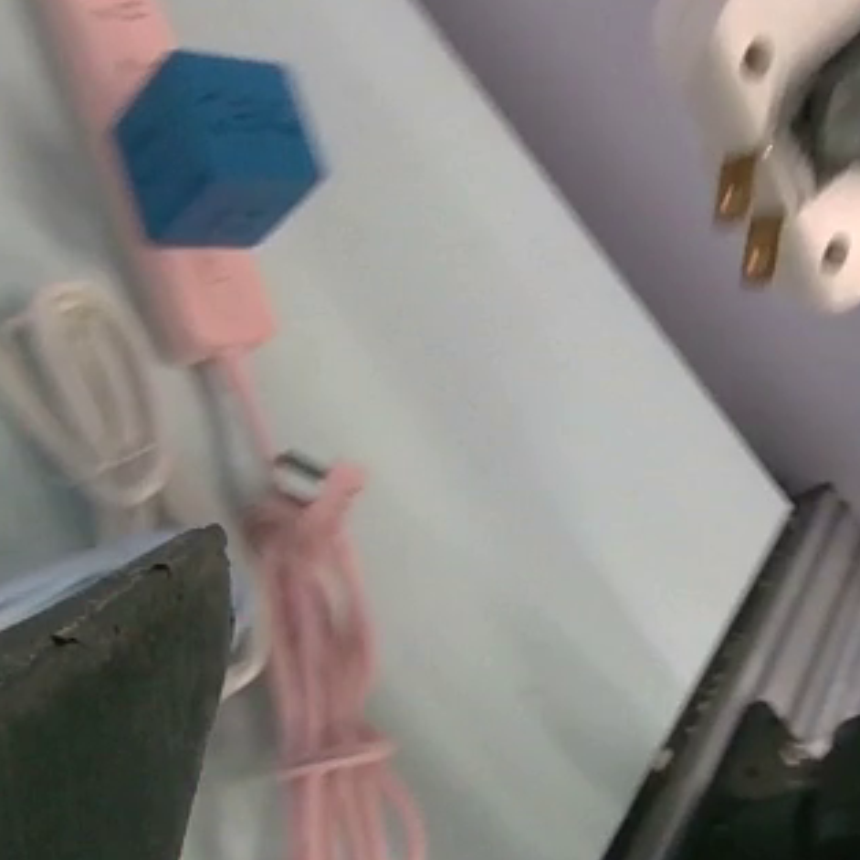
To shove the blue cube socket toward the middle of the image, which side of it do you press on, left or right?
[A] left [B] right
[A]
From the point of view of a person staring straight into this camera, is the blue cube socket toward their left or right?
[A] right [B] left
[A]
